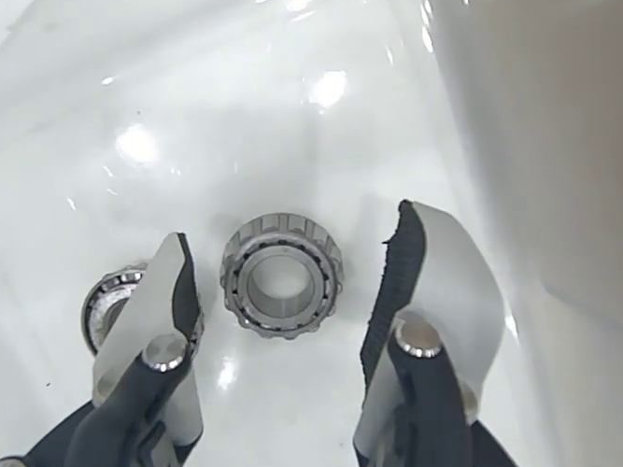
1. Quick one: is the smaller metal bushing at x=281, y=264 under 2 inches wide?
yep
